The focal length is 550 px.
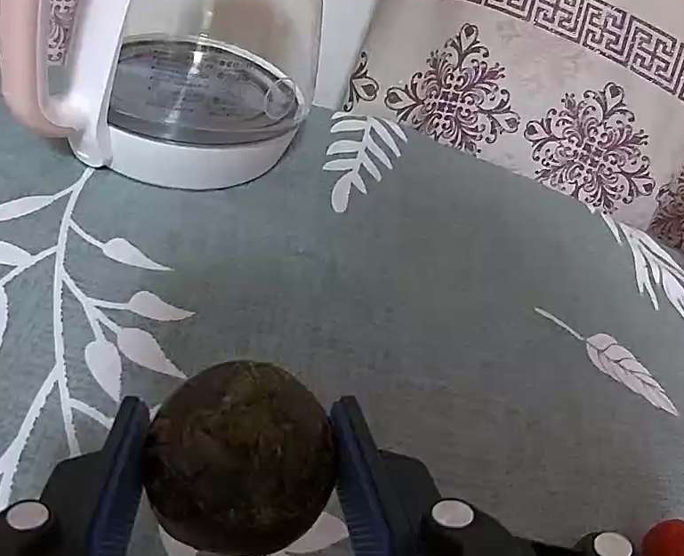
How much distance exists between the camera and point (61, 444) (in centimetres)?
15.3

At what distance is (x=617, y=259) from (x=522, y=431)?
0.777ft

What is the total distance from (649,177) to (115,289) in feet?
1.617

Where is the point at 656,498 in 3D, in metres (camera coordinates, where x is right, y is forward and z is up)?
(0.163, 0.226, -0.107)

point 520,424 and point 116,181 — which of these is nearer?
point 520,424

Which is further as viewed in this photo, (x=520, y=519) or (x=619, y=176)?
(x=619, y=176)

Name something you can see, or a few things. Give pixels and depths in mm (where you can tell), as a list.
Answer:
- glass kettle (193, 23)
- grey leaf-print tablecloth (331, 281): 266 mm
- dark brown round fruit (242, 459): 99 mm

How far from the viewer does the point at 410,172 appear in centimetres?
38.0

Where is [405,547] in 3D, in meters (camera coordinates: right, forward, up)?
(0.011, 0.077, -0.041)

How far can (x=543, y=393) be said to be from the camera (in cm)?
25.6

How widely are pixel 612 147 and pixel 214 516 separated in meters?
0.510

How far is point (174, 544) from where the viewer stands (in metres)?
0.145

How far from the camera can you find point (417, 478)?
0.314 feet

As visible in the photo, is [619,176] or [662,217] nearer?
[619,176]

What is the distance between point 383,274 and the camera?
0.284m

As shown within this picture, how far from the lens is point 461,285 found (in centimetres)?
29.9

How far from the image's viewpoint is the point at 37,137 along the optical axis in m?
0.275

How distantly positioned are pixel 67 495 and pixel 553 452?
213mm
